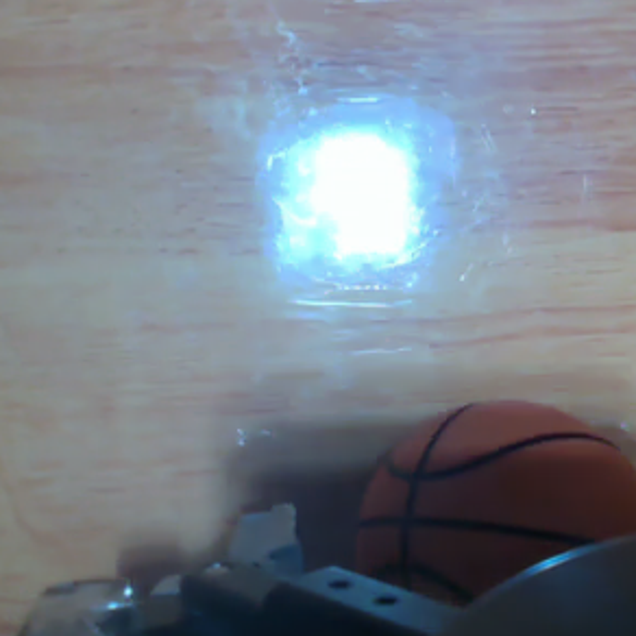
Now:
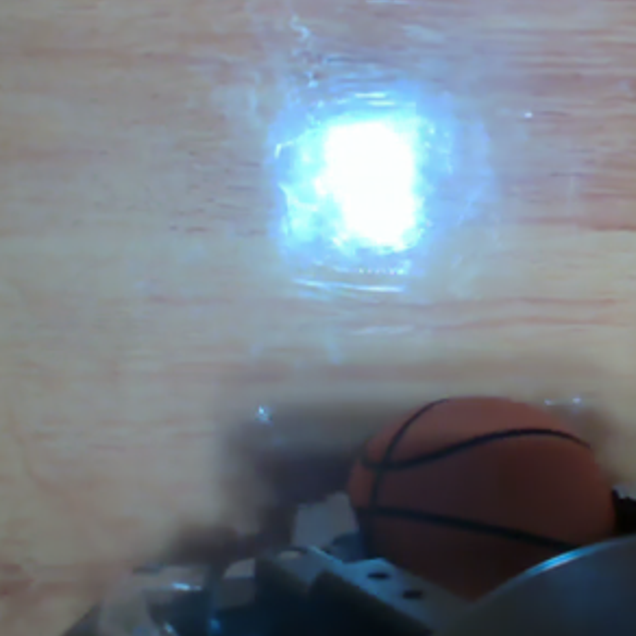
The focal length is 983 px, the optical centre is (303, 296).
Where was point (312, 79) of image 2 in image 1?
[302, 86]
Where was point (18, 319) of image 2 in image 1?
[1, 356]
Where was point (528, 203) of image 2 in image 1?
[539, 206]
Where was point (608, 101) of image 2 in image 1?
[618, 93]
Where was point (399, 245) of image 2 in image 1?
[404, 256]
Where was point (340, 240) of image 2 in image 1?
[342, 255]
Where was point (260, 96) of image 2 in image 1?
[247, 107]
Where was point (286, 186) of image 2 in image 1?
[280, 200]
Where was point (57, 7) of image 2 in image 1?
[29, 24]
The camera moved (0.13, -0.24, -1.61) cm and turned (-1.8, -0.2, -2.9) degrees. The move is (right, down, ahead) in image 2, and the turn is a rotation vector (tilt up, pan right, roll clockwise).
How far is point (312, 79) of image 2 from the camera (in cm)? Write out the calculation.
In image 1: (302, 86)
Lens distortion: small
Corrected for the turn = (302, 86) rotated by (1.8, 0.2, 2.9) degrees = (317, 54)
Parallax in y = 54 - 79 = -25 px
Pixels from centre = 54 - 296 = -242 px
Depth = (focal length · move down - pixels from centre · move ahead) / parallax = (983 · (-0.24) - (-242) · (-1.61)) / (-25) = (-235.92 - 389.62) / (-25) = -625.54 / (-25) = 25.0 cm
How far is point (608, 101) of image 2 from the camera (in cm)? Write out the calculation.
In image 1: (618, 93)
Lens distortion: small
Corrected for the turn = (618, 93) rotated by (1.8, 0.2, 2.9) degrees = (635, 77)
Parallax in x = 635 - 608 = 27 px
Pixels from centre = 635 - 303 = 332 px
Depth = (focal length · move right - pixels from centre · move ahead) / parallax = (983 · 0.13 - 332 · (-1.61)) / 27 = (127.79 - (-534.52)) / 27 = 662.31 / 27 = 24.5 cm
